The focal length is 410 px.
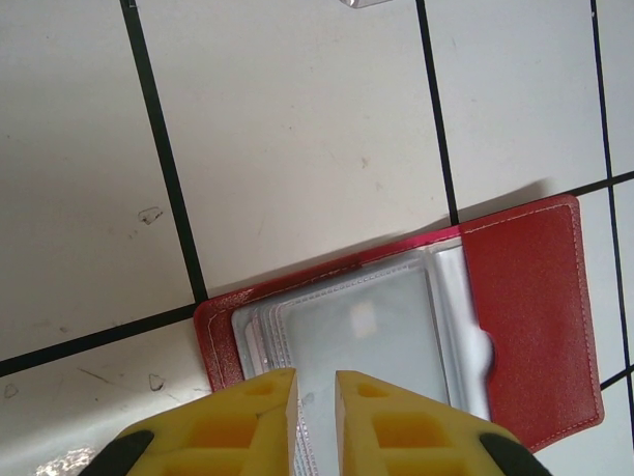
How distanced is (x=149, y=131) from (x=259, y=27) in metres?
0.047

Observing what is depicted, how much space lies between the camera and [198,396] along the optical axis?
0.123m

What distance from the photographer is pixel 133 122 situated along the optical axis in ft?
0.368

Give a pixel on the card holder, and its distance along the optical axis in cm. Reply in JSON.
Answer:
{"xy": [530, 301], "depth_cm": 16.7}

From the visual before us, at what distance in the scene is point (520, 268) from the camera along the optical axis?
6.47 inches

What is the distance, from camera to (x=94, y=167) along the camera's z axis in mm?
109

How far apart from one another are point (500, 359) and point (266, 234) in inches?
4.22

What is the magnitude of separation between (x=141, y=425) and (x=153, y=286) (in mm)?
56

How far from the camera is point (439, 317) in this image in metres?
0.146

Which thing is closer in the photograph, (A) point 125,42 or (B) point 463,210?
(A) point 125,42

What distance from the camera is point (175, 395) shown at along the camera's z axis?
120 mm

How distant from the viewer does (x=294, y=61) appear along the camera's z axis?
13.1 centimetres

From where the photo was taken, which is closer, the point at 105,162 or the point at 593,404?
the point at 105,162

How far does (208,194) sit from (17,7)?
0.212ft

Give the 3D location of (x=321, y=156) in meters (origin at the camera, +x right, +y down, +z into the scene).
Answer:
(0.002, -0.027, 0.136)

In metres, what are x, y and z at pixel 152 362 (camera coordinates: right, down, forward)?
(-0.048, 0.036, 0.117)

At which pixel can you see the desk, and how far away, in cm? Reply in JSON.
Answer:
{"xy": [292, 123], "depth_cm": 13.1}

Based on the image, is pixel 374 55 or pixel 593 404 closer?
pixel 374 55

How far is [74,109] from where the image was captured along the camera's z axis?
10.6 centimetres
